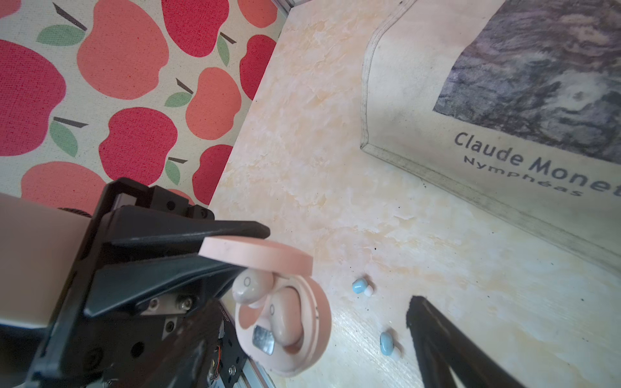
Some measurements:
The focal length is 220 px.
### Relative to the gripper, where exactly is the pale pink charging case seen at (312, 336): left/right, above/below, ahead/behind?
Left 1 millimetre, then down 5 millimetres, then back 8 millimetres

